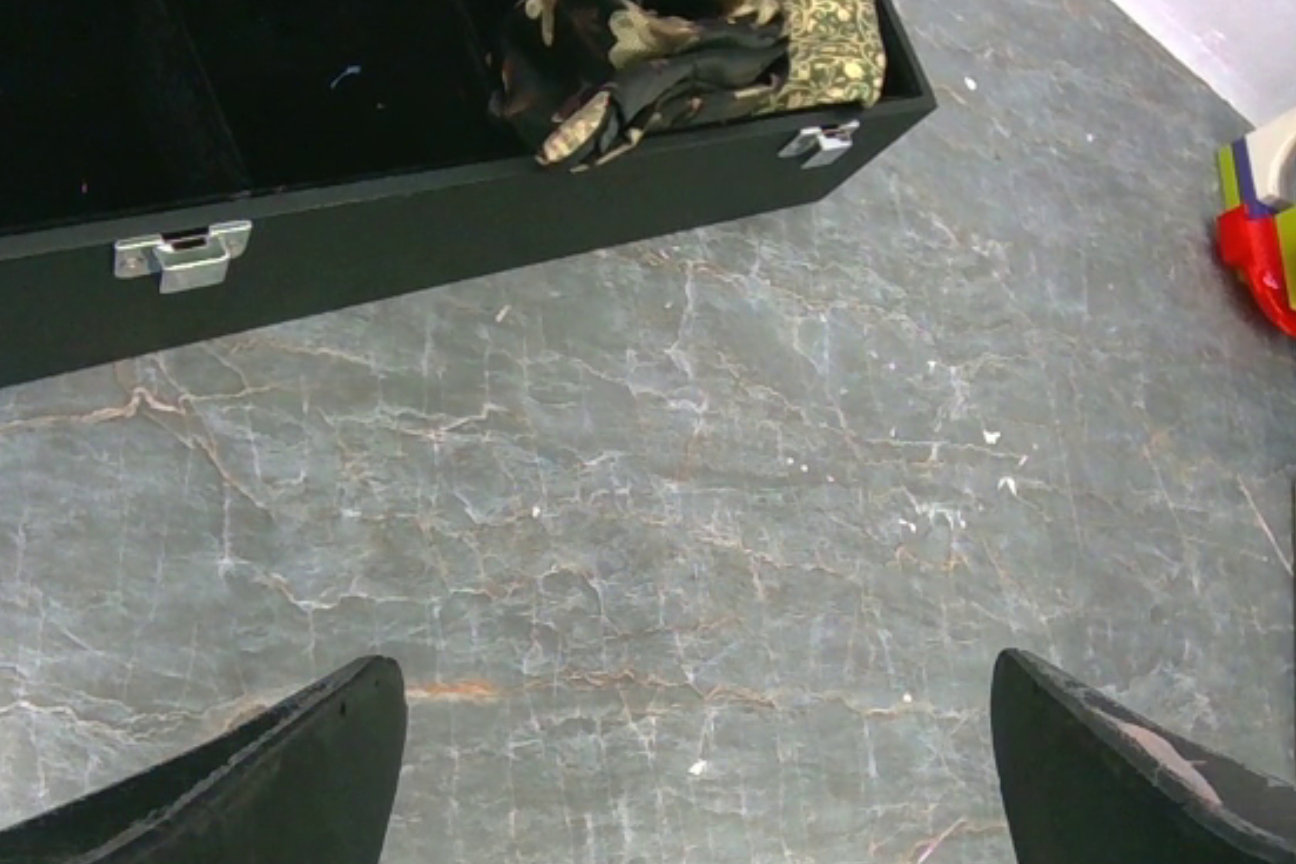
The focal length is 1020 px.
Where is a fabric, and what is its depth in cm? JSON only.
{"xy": [630, 55], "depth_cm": 28.5}
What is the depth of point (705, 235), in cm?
41.7
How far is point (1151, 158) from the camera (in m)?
0.62
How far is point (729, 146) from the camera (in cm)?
34.0
